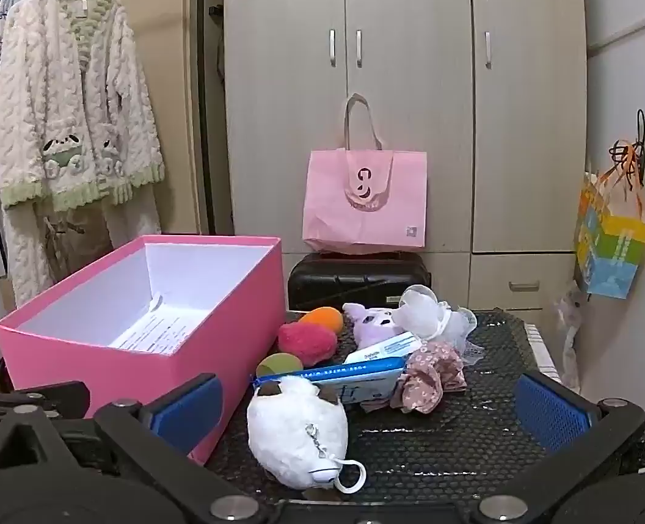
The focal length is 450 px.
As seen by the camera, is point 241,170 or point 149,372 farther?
point 241,170

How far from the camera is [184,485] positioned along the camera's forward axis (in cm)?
6.2

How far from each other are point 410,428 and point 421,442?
2.0cm

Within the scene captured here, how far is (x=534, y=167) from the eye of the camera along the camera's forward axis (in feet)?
3.868

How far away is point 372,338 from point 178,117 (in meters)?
1.164

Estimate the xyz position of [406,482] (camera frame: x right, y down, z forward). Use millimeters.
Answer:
(61, 166, 311)

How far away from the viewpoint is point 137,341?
0.534m

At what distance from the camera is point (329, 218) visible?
1161 mm

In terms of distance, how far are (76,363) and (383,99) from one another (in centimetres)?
106.7

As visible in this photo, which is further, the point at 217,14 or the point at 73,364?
the point at 217,14

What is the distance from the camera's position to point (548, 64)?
1.079 meters

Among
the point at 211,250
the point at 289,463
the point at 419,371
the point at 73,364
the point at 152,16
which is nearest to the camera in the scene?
the point at 289,463

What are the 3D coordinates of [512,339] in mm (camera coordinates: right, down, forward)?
(219, 89, 490)

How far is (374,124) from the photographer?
120.2 cm

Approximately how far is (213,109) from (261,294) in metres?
1.163

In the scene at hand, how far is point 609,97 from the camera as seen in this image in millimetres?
1000

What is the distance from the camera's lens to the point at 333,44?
114.5 cm

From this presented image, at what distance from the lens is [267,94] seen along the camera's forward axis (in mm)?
1211

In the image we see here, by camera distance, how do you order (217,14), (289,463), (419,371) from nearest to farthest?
(289,463) → (419,371) → (217,14)

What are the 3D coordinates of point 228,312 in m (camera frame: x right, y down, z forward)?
(-0.083, 0.044, 0.392)

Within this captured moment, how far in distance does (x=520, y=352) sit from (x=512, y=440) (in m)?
0.150

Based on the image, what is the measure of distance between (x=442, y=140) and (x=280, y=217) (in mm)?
509

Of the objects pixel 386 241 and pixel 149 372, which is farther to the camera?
pixel 386 241
